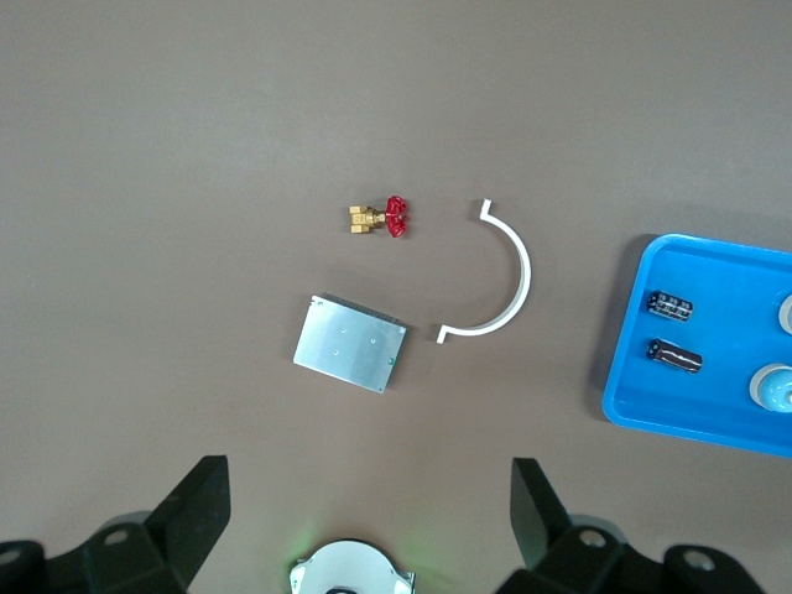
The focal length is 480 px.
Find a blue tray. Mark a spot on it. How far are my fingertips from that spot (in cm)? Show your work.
Where the fingertips would meet: pixel (369, 483), depth: about 16.4 cm
Blue tray: pixel (735, 285), depth: about 62.6 cm
Ahead = object depth - fingertip depth = 62.6 - 16.4 = 46.2 cm
Right of the fingertips: about 45.3 cm
Down from the fingertips: about -8.5 cm
Straight-line distance = sqrt(ahead^2 + right^2 + down^2) = sqrt(46.2^2 + 45.3^2 + (-8.5)^2) = 65.3 cm
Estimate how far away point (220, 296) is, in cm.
67.6
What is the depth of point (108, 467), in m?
0.742
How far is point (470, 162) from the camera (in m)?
0.619
